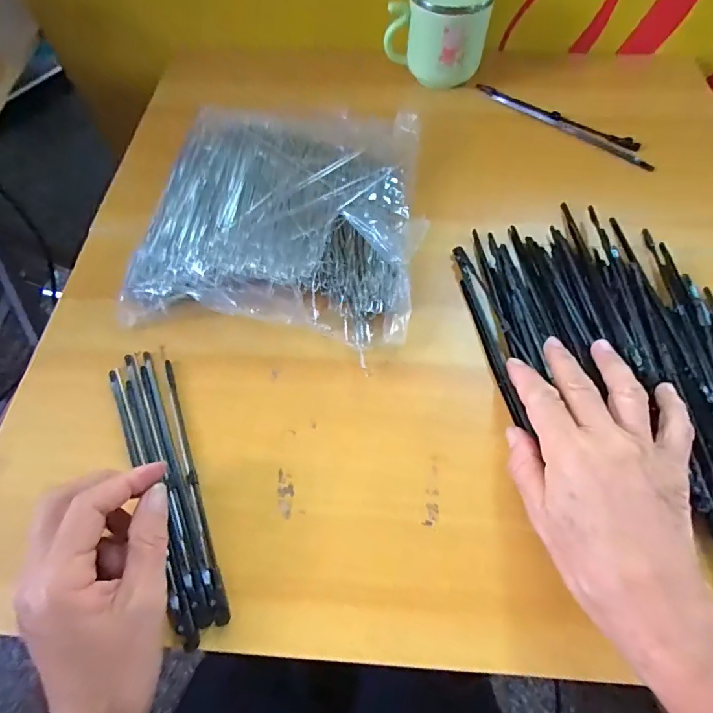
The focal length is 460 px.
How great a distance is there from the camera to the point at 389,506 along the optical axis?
283mm

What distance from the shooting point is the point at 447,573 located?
0.262 m

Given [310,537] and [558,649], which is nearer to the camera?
[558,649]

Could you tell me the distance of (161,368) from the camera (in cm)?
33.4

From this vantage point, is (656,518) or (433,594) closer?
(656,518)

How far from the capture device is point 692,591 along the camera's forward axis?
7.86 inches

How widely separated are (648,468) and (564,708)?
63.9cm

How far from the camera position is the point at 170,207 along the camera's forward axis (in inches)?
14.82

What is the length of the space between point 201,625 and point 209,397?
138 millimetres

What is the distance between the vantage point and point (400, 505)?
0.283 meters

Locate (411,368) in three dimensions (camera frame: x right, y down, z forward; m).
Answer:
(0.040, 0.009, 0.331)

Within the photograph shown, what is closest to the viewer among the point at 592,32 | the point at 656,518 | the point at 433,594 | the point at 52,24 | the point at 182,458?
the point at 656,518

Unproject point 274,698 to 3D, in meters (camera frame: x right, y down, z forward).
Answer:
(-0.069, 0.286, 0.384)

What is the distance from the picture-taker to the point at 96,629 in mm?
216

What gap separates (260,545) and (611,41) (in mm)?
620

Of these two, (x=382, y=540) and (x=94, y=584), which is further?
(x=382, y=540)

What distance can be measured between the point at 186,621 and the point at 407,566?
126mm

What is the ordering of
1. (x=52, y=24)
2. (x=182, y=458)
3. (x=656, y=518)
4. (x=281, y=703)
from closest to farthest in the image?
(x=656, y=518)
(x=182, y=458)
(x=281, y=703)
(x=52, y=24)

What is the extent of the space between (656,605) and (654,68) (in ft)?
1.822

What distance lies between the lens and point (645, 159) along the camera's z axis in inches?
16.89

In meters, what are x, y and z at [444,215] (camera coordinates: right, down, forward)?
(0.076, -0.121, 0.393)

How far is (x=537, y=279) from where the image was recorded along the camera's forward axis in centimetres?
35.1

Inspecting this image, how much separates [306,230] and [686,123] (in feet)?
1.293
